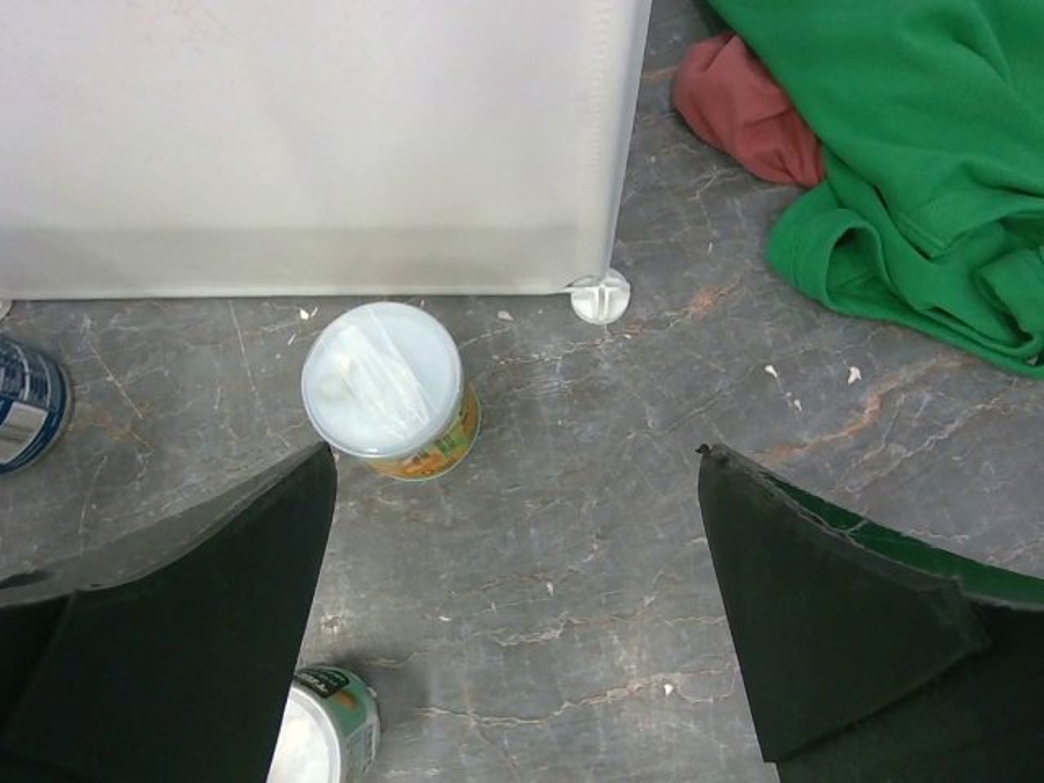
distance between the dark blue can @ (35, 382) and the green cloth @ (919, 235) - 0.499 metres
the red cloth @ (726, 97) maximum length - 0.106 metres
